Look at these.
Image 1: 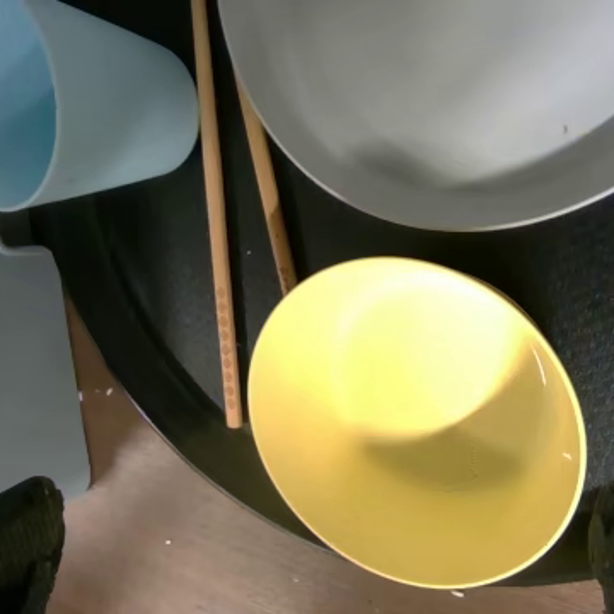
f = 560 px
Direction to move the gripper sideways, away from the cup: right.
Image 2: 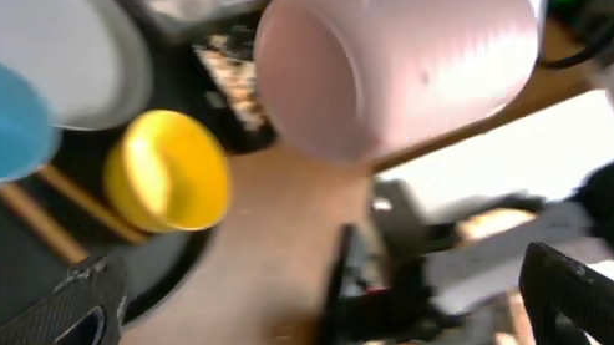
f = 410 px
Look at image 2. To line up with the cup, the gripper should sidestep right.
